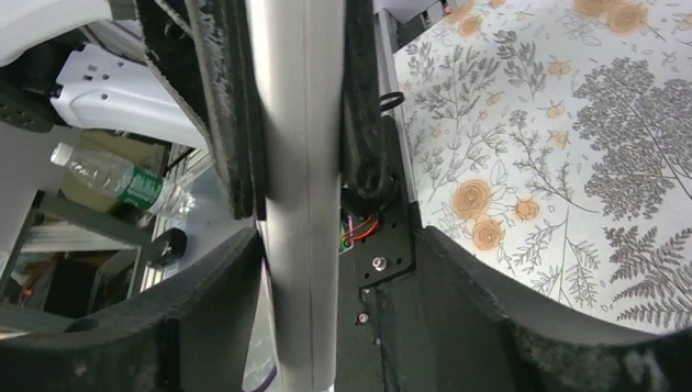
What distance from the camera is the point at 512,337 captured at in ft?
0.228

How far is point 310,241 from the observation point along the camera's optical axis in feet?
0.332

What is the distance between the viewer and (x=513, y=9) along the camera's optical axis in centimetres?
49.8

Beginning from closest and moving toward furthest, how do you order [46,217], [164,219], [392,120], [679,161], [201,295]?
[201,295], [679,161], [392,120], [164,219], [46,217]

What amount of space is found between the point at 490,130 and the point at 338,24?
1.300 ft

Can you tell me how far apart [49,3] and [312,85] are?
11.13 inches

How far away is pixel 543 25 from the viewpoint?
460mm

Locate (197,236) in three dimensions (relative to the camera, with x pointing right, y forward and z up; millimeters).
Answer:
(-246, 785, -67)

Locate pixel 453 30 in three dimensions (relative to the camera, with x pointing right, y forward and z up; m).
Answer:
(0.126, 0.552, 0.196)

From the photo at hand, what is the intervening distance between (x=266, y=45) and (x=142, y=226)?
8.171 feet

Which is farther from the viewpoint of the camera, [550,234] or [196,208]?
[196,208]

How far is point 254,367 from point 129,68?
0.346m

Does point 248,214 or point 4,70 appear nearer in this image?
point 248,214

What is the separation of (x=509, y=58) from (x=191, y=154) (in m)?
0.680

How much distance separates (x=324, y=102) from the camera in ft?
0.289

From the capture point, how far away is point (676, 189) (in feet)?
1.059

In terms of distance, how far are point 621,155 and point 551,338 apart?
0.351m

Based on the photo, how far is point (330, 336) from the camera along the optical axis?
121 mm

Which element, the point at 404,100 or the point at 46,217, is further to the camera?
the point at 46,217

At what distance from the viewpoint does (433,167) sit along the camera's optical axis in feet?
1.594

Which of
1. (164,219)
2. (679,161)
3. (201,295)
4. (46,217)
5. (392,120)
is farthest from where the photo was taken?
(46,217)

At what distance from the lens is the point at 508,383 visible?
0.072 metres

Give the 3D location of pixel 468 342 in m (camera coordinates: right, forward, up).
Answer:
(0.024, 0.093, -0.028)
